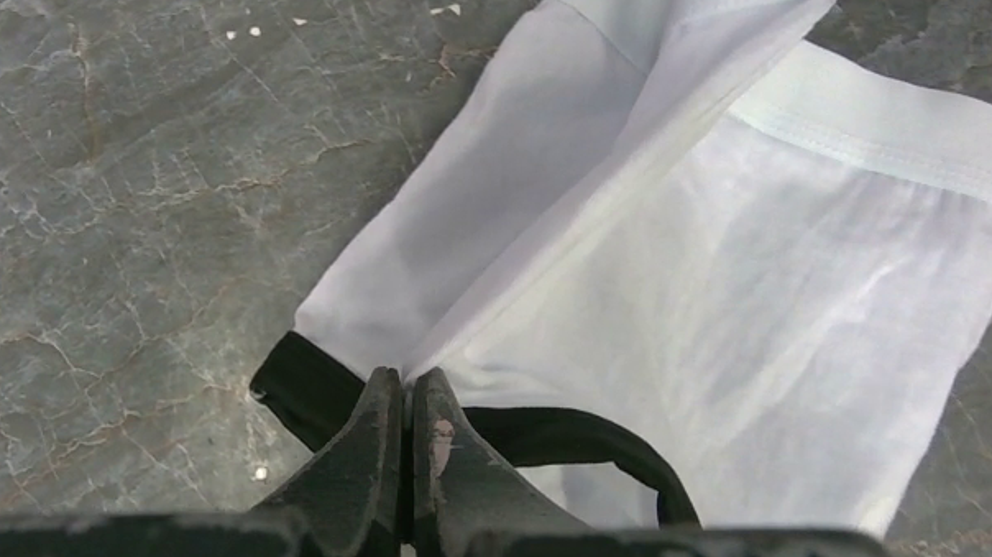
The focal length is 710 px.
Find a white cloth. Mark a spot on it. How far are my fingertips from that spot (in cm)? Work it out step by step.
Where the fingertips would meet: pixel (410, 385), depth ≈ 14.9 cm
White cloth: pixel (687, 253), depth ≈ 21.1 cm
Forward = object depth − fingertip depth = 21.1 − 14.9 = 6.2 cm
Right of the fingertips ≈ 8.2 cm
Down from the fingertips ≈ -3.1 cm
Distance = √(forward² + right² + down²) = √(6.2² + 8.2² + (-3.1)²) = 10.7 cm
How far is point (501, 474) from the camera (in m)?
0.09
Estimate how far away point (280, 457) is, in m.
0.21
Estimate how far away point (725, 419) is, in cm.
21.0
